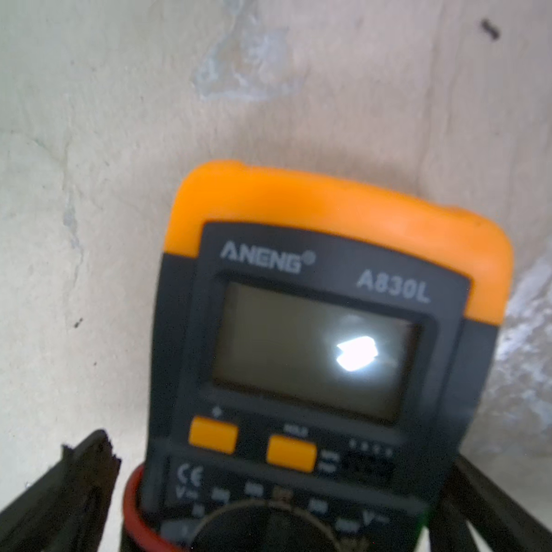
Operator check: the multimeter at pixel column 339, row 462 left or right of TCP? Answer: Right
